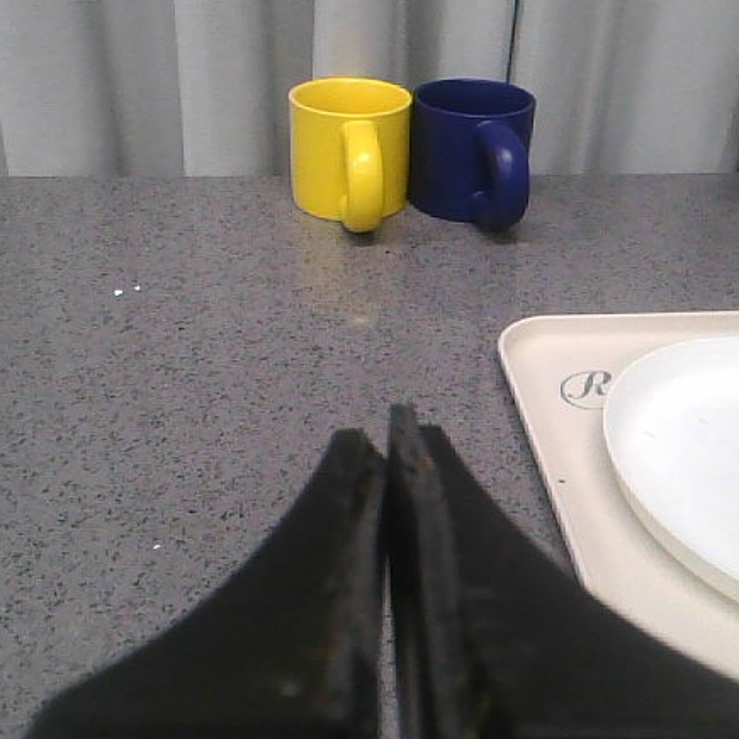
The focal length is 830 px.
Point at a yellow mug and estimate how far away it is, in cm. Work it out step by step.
Pixel: (350, 119)
Edge pixels: (291, 154), (408, 154)
Size in the image = 408 - 291 = 117 px
True size: about 8.4 cm
Depth = focal length * true size / size in the image = 830 * 8.4 / 117 = 59.6 cm
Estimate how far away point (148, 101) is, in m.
0.666
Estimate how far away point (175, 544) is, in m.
0.337
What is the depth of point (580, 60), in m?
0.651
